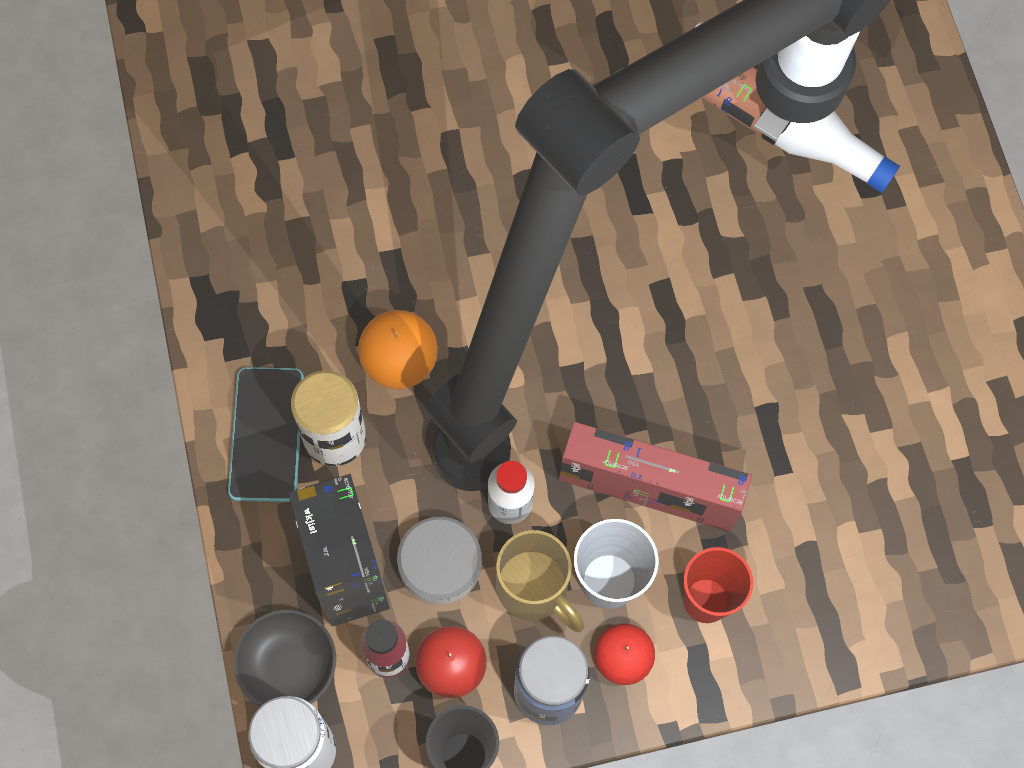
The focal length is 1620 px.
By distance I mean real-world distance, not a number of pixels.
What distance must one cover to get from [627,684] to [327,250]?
571 mm

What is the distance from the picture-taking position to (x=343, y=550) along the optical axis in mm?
1490

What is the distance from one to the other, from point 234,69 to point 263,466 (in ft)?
1.559

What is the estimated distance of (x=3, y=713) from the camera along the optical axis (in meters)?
2.425

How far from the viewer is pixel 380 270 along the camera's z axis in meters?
1.766

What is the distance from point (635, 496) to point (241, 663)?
0.430m

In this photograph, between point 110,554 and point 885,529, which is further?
point 110,554

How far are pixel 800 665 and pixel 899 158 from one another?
0.587m

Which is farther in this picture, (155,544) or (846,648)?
(155,544)

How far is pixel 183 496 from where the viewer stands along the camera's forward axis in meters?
2.538

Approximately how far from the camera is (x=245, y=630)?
1.607 m

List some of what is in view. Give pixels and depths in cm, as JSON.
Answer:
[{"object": "box", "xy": [338, 550], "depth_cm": 149.0}]

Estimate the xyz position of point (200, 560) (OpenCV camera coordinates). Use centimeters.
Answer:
(-48.2, 27.3, 250.5)

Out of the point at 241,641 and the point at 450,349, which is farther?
the point at 450,349

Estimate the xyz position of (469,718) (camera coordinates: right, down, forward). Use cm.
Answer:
(-4.0, 31.7, 153.6)

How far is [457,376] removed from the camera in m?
1.555

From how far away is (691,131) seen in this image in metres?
1.827

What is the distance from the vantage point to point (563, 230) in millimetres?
1245
